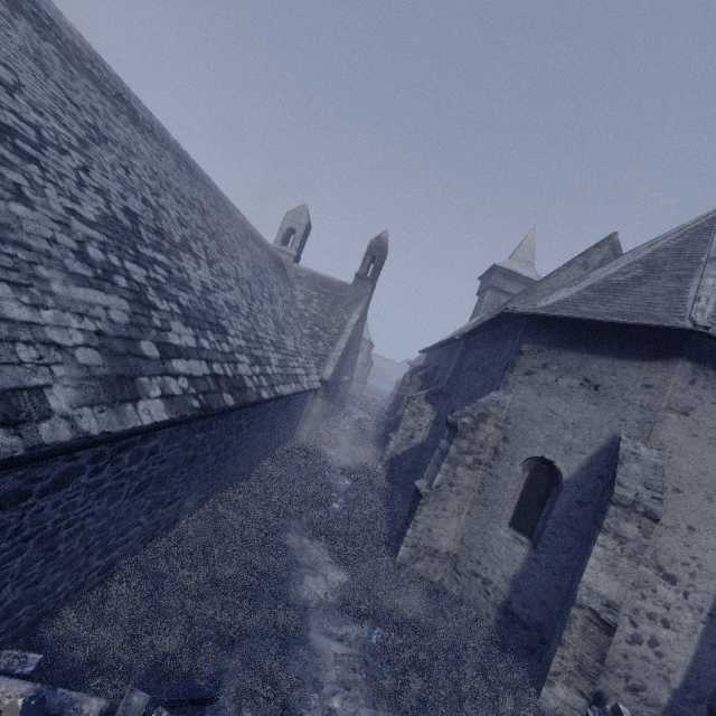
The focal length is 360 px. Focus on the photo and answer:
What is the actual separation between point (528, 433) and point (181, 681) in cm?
780

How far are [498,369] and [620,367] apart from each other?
10.3 ft

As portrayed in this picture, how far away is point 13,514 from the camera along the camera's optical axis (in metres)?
3.24

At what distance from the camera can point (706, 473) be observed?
668 cm

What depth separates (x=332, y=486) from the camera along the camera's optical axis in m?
12.9

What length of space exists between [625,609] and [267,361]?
9.60m

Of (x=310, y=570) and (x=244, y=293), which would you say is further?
(x=244, y=293)

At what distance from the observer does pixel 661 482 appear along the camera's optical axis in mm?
6168

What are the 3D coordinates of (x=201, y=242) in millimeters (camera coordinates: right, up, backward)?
(-4237, 3143, -9719)

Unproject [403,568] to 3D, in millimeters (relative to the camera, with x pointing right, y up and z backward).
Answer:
(1062, -4943, -8391)

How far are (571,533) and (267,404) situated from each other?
763 centimetres

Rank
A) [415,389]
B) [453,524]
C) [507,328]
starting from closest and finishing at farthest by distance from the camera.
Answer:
[453,524], [507,328], [415,389]

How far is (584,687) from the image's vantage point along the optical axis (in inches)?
223

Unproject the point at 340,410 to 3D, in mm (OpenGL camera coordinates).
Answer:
(-1424, -4271, -29391)

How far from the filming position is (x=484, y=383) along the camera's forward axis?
36.3 feet

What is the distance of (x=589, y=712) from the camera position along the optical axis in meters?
6.05

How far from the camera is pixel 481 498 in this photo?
8.96 m

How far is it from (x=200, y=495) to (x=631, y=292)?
34.7 feet

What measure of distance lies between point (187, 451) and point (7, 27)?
749 cm

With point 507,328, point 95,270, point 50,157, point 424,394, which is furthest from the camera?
point 424,394

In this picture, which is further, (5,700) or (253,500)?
(253,500)

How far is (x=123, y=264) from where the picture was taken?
219 inches

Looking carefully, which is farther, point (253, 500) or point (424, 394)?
point (424, 394)
